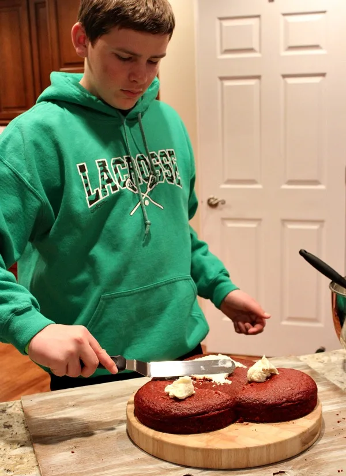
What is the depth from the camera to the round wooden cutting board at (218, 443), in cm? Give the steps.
Opposite edges: (126, 429), (320, 435)
True size across the view ~ 31.8 cm
Size in pixels = sqrt((320 - 126)**2 + (435 - 429)**2) = 194 px
Focal length ~ 560 px
Depth = focal length * true size / size in pixels = 560 * 31.8 / 194 = 91.8 cm
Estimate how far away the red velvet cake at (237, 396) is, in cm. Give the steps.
Opposite edges: (134, 412), (316, 387)
True size across the view ~ 32.1 cm
Size in pixels = sqrt((316 - 134)**2 + (412 - 387)**2) = 184 px
Depth = focal length * true size / size in pixels = 560 * 32.1 / 184 = 97.7 cm
